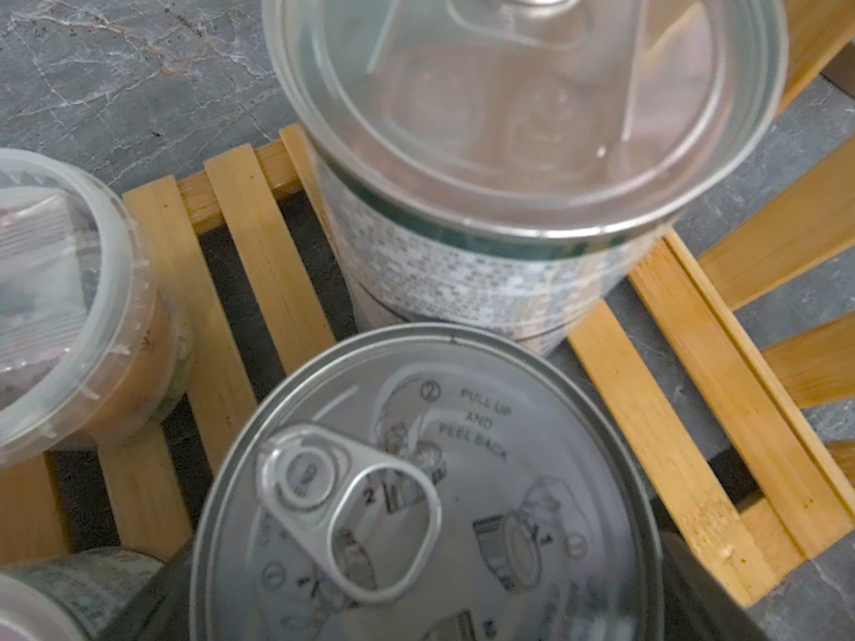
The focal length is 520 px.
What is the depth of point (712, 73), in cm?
7.5
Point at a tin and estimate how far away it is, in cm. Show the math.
Position in the image: (428, 547)
Edge pixels: (197, 540), (657, 540)
Span in the image = 657 − 197 = 460 px
Actual span ≈ 7.0 cm
Depth = focal length × actual span / span in the image = 520 × 7.0 / 460 = 7.9 cm
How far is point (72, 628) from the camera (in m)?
0.095
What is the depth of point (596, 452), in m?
0.084
